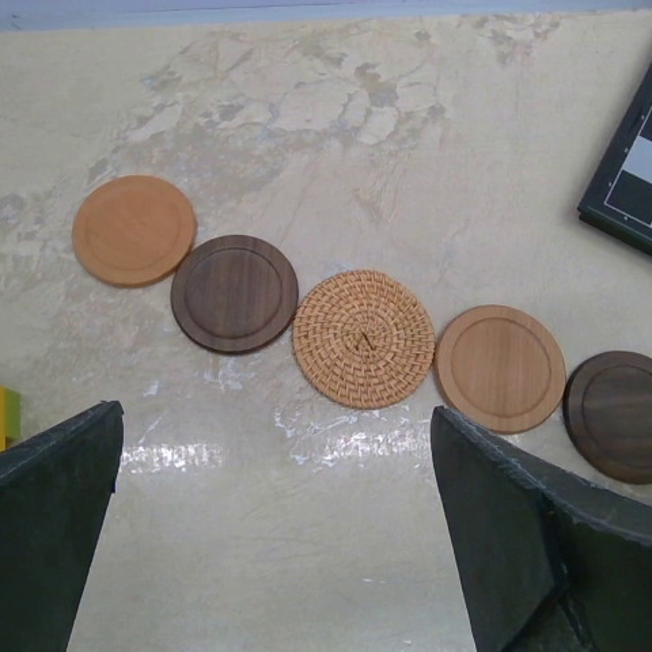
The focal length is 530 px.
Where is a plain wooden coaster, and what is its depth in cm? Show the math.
Location: (629, 410)
Edges: (630, 352), (630, 482)
Apparent span = 482 - 352 = 130 px
Physical span ≈ 8.9 cm
Distance from the camera = focal length · physical span / apparent span = 530 · 8.9 / 130 = 36.3 cm
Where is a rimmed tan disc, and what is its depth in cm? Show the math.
Location: (500, 363)
Edges: (445, 330), (558, 405)
Apparent span = √((558 - 445)² + (405 - 330)²) = 136 px
Physical span ≈ 9.0 cm
Distance from the camera = focal length · physical span / apparent span = 530 · 9.0 / 136 = 35.1 cm
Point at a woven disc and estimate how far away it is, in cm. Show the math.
Location: (364, 338)
Edges: (313, 290), (413, 390)
Apparent span = √((413 - 313)² + (390 - 290)²) = 141 px
Physical span ≈ 9.9 cm
Distance from the camera = focal length · physical span / apparent span = 530 · 9.9 / 141 = 37.2 cm
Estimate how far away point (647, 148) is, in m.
0.402
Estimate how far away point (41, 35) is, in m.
0.450
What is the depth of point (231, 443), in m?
0.348
